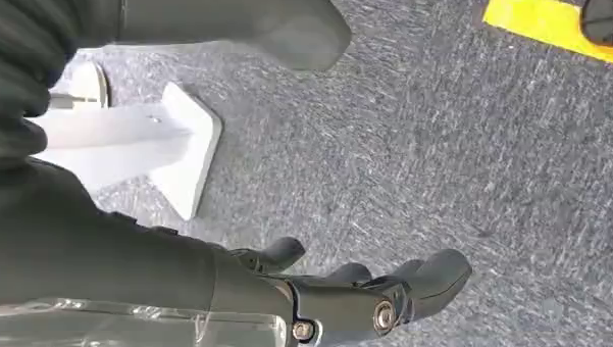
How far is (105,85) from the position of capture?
1.664 metres

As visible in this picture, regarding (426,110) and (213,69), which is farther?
(213,69)

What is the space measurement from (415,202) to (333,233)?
0.218 m

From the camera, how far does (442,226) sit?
0.779 metres

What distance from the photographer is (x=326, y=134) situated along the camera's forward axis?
95.2 centimetres

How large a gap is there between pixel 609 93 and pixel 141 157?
3.472 feet

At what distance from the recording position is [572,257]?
630mm

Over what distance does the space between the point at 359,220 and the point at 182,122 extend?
0.646 metres

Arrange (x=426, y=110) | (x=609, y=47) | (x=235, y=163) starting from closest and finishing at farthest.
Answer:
(x=609, y=47)
(x=426, y=110)
(x=235, y=163)

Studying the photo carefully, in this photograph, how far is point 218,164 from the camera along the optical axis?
1.218m

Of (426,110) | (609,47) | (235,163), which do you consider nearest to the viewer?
(609,47)

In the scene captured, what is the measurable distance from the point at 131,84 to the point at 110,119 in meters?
0.370

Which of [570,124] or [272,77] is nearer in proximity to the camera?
[570,124]

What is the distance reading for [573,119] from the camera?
0.616 m

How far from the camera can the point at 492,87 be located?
0.698 metres

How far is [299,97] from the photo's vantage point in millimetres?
998

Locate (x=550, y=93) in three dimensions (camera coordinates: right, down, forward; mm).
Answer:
(373, -122, 636)

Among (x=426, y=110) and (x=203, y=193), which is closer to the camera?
(x=426, y=110)

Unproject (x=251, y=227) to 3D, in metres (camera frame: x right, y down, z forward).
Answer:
(-0.136, 0.134, 1.140)

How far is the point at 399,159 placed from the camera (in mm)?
830

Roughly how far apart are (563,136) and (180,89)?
101.3 cm

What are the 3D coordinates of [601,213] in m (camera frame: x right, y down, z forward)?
(0.426, 0.059, 0.599)

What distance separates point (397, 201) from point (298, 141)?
0.286 metres
